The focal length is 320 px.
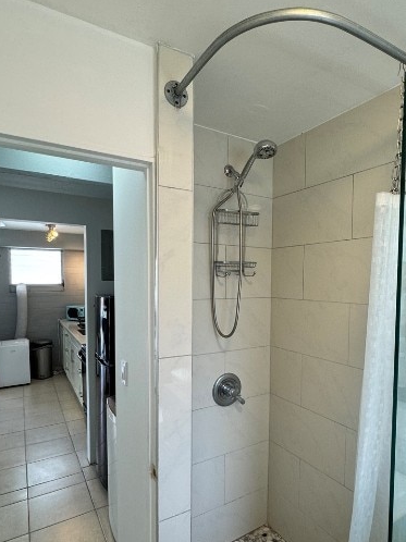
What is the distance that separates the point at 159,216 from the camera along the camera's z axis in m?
1.23

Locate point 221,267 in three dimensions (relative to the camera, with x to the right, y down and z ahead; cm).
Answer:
(12, -1, 186)

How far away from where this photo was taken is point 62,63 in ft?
3.74

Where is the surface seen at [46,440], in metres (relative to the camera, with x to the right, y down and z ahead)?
(-1.64, 1.82, 3.40)

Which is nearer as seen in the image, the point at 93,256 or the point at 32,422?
the point at 93,256

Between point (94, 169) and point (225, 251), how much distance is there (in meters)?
1.21

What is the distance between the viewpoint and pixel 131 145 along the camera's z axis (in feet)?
3.98

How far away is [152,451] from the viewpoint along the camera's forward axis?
4.03 feet

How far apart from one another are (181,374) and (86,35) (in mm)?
1226

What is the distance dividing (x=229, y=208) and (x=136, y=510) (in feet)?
5.26

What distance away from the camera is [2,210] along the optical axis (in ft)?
10.8

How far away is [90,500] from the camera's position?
95.7 inches

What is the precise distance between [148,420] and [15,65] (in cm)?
128

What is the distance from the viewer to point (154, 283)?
4.09 ft

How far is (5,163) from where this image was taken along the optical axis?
7.70 feet

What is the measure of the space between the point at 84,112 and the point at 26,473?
3.05 meters

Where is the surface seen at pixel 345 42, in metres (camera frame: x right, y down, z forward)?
(0.52, -0.80, 1.17)

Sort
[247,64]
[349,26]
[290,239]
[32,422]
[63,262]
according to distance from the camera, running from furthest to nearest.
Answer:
[63,262], [32,422], [290,239], [247,64], [349,26]

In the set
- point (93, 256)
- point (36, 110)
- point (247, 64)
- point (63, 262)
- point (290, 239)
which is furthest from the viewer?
point (63, 262)

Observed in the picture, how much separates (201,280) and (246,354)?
1.83ft

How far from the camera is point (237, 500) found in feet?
6.24

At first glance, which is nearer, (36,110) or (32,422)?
(36,110)

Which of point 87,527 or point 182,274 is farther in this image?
point 87,527
